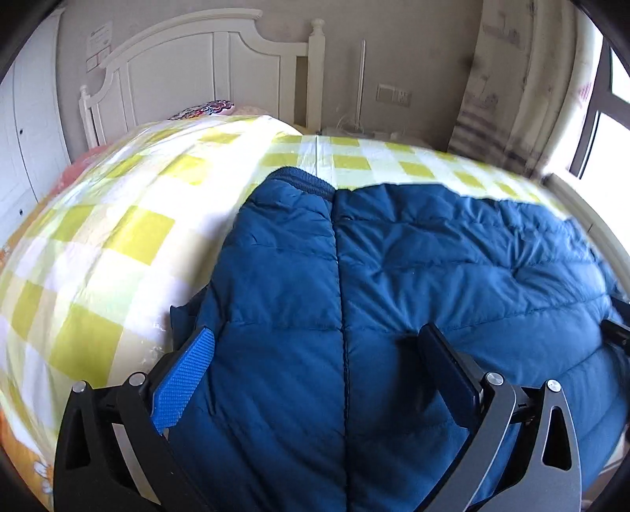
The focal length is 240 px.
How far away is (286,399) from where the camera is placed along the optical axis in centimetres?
9.1

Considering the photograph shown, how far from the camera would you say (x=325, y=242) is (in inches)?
6.25

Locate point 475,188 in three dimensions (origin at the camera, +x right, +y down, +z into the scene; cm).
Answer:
(28.5, -13.2, 35.4)

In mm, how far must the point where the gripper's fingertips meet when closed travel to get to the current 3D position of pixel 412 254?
78

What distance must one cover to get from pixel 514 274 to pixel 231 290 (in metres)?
0.198

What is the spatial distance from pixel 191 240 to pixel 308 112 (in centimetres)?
102.3

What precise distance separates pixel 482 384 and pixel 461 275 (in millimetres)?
88

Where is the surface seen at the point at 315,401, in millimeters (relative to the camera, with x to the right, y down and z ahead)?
(0, 59, 92)

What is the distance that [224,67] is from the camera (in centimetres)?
81.1

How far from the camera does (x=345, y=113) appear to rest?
3.288 ft

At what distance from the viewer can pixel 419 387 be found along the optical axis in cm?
9.4

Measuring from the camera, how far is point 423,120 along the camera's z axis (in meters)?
0.995

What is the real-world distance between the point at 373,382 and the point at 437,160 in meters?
0.480

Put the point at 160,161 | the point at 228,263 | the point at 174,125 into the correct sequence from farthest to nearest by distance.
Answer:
the point at 174,125 → the point at 160,161 → the point at 228,263

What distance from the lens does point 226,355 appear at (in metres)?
0.105

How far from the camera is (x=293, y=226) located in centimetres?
16.7

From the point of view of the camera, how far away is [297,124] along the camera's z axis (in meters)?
1.032

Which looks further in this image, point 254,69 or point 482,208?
point 254,69

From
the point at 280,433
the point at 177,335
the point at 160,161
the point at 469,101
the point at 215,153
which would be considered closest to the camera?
the point at 280,433

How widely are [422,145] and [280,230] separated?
3.555ft

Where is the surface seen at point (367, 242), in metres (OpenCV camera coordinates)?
(0.035, -0.014, 0.161)

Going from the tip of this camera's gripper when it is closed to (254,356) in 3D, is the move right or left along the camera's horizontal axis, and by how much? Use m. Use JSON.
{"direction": "left", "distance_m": 0.028}

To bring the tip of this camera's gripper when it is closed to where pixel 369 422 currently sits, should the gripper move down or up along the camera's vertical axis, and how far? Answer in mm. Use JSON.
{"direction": "down", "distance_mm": 33}

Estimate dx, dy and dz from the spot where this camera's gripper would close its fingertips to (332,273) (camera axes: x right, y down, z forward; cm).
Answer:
(1.0, -2.8, 1.0)

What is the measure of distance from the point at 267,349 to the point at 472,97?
113.4 centimetres

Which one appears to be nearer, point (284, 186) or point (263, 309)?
point (263, 309)

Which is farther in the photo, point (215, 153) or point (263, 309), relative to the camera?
point (215, 153)
